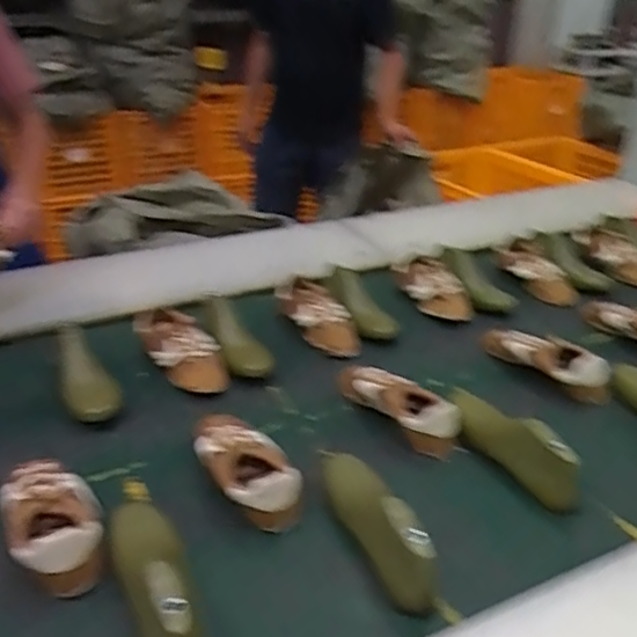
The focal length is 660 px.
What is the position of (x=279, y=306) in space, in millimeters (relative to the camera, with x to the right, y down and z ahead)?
(-75, -23, 1274)

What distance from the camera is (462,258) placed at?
137.8 cm

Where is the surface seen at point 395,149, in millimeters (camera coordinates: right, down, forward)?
(260, -568, 2233)

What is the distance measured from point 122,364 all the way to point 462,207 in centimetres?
107.7

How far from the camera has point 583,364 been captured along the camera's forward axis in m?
1.04

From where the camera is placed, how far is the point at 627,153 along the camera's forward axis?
1.99m

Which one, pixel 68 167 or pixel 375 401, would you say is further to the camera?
pixel 68 167

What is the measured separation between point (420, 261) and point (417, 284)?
0.190 feet

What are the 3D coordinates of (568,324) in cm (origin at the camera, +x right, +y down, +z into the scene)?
(51.5, 1.3, 136.6)

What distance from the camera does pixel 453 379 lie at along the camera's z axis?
1.11 metres

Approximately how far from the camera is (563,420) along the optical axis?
104.8cm

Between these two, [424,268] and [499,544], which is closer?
[499,544]

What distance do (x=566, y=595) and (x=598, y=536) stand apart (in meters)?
0.20

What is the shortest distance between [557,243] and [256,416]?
88.8 cm

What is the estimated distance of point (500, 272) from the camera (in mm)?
1434

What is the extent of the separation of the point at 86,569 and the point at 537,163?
2.47 meters

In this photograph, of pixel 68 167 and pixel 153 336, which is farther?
pixel 68 167

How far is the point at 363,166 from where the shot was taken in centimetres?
216.7

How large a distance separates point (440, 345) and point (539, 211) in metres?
0.82

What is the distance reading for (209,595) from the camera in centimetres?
71.7

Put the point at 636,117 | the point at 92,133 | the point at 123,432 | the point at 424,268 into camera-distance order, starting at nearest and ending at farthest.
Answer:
the point at 123,432
the point at 424,268
the point at 636,117
the point at 92,133

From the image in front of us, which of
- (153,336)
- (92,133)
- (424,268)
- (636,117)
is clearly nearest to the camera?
(153,336)

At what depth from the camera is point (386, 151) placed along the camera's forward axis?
2.21m
